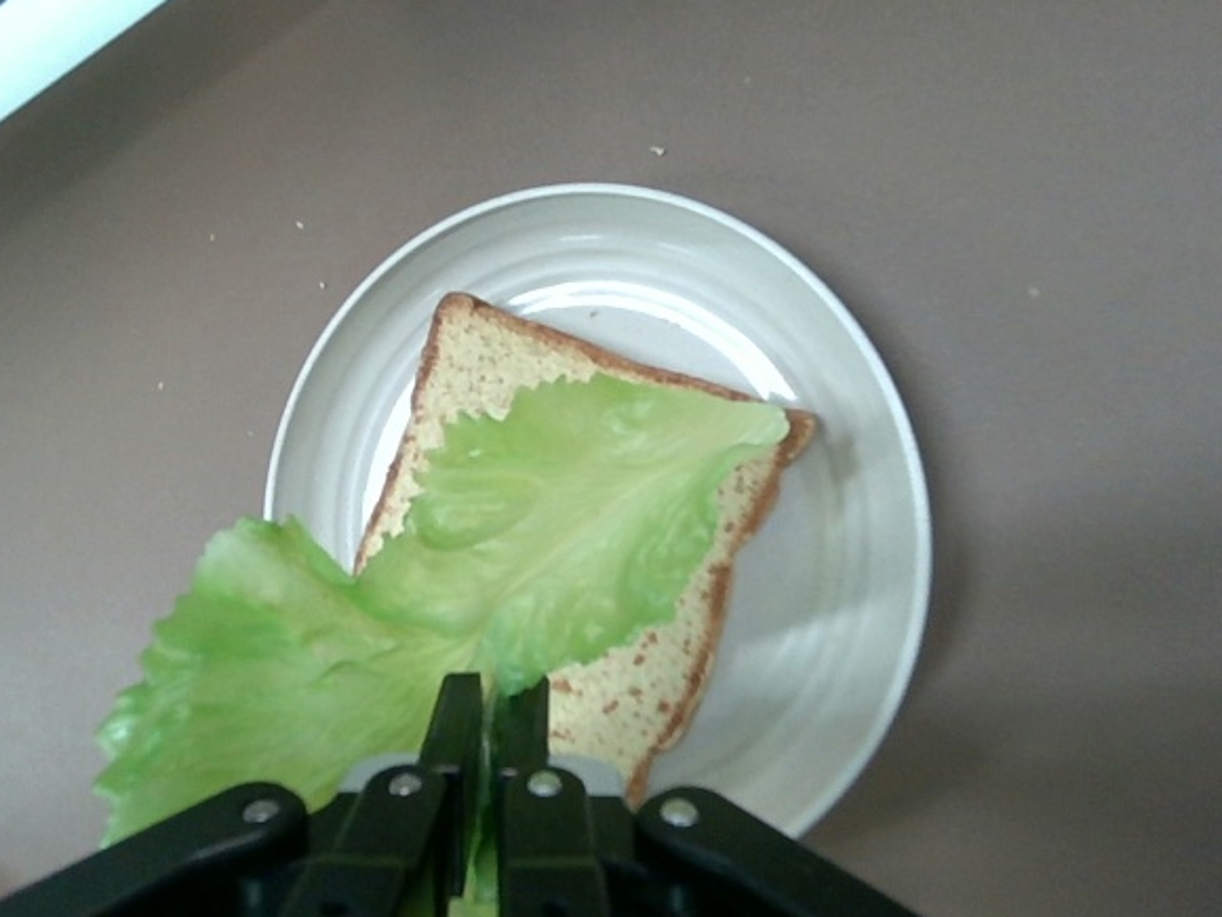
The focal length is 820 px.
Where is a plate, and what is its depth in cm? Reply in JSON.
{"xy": [635, 268], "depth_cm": 24.2}
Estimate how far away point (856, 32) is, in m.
0.238
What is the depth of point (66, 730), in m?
0.338
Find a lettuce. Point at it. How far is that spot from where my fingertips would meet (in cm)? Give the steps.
Where the fingertips would meet: at (499, 726), depth ≈ 16.4 cm
Lettuce: at (559, 525), depth ≈ 16.3 cm
Ahead = object depth - fingertip depth = 16.3 - 16.4 = -0.1 cm
Right of the fingertips ≈ 1.2 cm
Down from the fingertips ≈ -4.0 cm
Total distance = sqrt(ahead^2 + right^2 + down^2) = sqrt((-0.1)^2 + 1.2^2 + (-4.0)^2) = 4.2 cm
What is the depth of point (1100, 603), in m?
0.202
